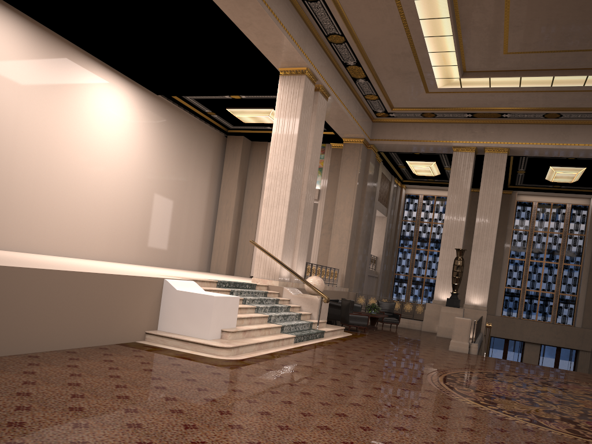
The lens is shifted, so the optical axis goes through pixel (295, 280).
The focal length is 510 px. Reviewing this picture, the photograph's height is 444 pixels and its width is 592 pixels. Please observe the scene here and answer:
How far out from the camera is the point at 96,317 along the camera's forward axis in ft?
21.9

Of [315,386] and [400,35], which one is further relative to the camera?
[400,35]

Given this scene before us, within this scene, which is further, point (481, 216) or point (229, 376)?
point (481, 216)

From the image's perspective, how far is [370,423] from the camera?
4714mm

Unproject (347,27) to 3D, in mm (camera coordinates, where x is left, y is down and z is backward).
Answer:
(-1220, -5967, -12013)

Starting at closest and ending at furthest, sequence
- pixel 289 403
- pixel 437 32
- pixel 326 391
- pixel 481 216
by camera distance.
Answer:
1. pixel 289 403
2. pixel 326 391
3. pixel 437 32
4. pixel 481 216

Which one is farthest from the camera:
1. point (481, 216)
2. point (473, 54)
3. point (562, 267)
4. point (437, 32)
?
point (562, 267)

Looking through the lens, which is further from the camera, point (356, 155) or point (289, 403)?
point (356, 155)

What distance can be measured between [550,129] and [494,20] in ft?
20.4

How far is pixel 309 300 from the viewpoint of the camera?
39.9 ft

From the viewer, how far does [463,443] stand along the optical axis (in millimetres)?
4477

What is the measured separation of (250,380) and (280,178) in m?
7.67

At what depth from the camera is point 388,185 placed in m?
22.7

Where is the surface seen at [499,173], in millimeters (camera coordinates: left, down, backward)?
(-6707, -3523, -16810)

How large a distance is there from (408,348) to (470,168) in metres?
8.50

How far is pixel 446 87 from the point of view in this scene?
1484cm

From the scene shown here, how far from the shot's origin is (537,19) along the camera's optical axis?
11.0 m

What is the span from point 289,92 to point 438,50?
3850 millimetres

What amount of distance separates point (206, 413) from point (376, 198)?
1729 centimetres

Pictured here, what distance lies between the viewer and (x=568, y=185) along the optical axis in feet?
69.3

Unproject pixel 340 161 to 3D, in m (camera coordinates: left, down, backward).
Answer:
(-1.64, -4.40, -18.83)

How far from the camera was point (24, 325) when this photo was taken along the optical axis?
223 inches

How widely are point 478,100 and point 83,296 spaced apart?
1351 centimetres
